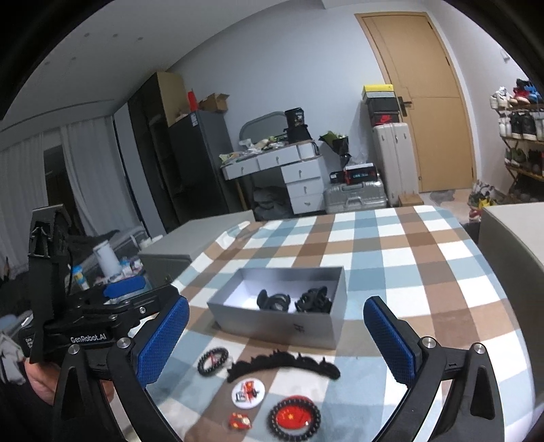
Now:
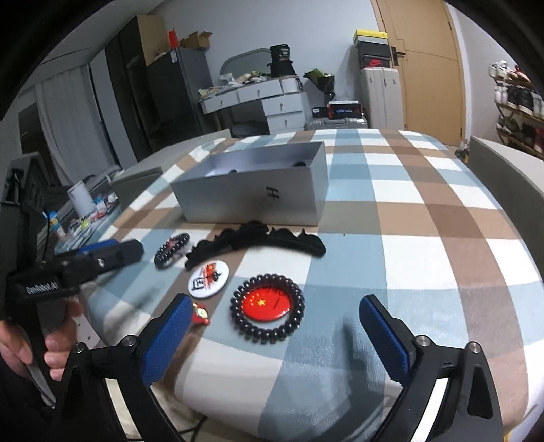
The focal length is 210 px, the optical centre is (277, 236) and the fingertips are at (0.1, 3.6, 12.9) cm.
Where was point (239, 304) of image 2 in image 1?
[274, 418]
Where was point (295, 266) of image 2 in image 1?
[316, 387]
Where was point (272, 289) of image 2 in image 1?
[298, 407]
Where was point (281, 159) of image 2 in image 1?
[304, 279]
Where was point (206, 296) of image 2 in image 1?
[248, 408]
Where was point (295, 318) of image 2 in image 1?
[314, 428]
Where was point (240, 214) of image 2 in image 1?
[271, 334]
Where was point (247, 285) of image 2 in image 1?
[280, 405]
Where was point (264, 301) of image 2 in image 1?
[293, 415]
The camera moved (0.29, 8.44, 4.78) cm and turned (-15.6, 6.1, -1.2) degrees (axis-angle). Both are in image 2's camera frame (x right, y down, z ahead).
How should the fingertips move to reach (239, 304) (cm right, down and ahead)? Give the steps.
Match in image 1: (274, 418)
Lens distortion: too large to triangulate
Depth by eye ≈ 14.3 cm
Right of the camera ≈ -2.7 cm
Down from the camera ≈ 4.8 cm
From the fingertips = (right, down, depth) - fingertips = (-2.7, 4.8, 14.3) - (0.1, 3.6, 12.9) = (-2.8, 1.2, 1.4) cm
Is that point where the fingertips would close? maybe
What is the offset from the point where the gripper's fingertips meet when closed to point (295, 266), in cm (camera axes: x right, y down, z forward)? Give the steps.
Match in image 1: (316, 387)
Lens distortion: too large to triangulate
Depth by eye ≈ 17.6 cm
Right of the camera = (x - centre x) · depth / focal length = (295 - 277) · 17.6 / 210 = 1.5 cm
Down from the camera = (y - centre y) · depth / focal length = (266 - 236) · 17.6 / 210 = 2.5 cm
From the fingertips = (right, down, depth) - fingertips = (1.5, 2.5, 17.6) - (0.1, 3.6, 12.9) = (1.4, -1.1, 4.7) cm
Is that point where the fingertips would close? no
